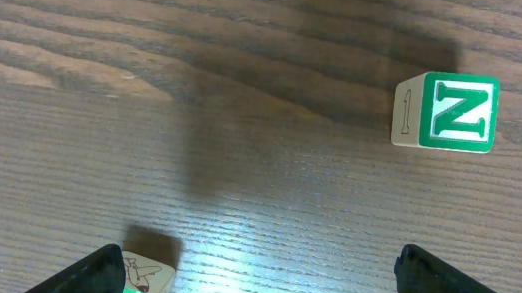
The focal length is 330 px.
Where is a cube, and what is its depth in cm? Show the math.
Pixel: (447, 103)
Opposite edges: (442, 149), (449, 73)
Apparent size = sqrt((449 - 442)^2 + (149 - 73)^2) = 76 px
Real size ≈ 2.9 cm
Depth = focal length * real size / apparent size = 330 * 2.9 / 76 = 12.6 cm
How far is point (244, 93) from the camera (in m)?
0.158
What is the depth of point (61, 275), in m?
0.074
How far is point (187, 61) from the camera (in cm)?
15.8
